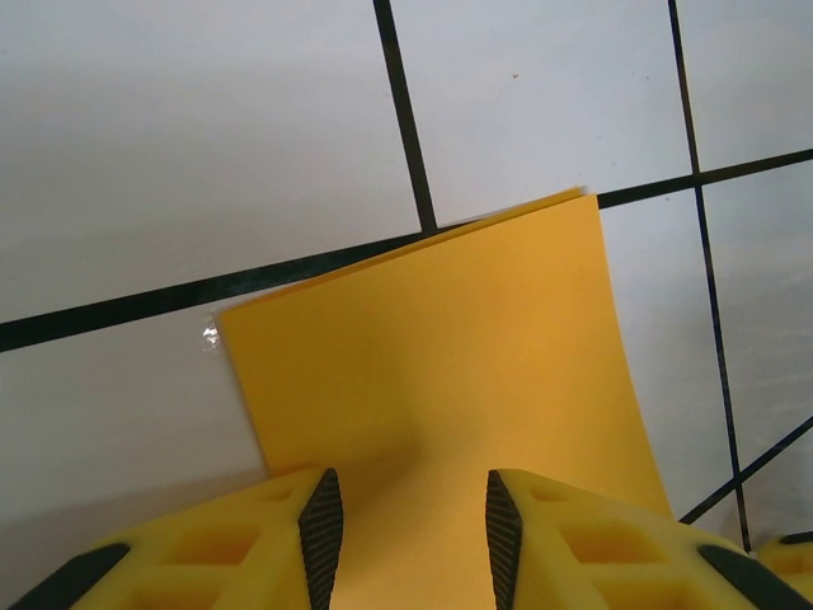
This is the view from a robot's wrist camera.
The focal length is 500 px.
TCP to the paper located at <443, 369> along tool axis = 0.8 inches
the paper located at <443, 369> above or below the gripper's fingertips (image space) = above
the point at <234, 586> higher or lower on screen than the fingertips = lower
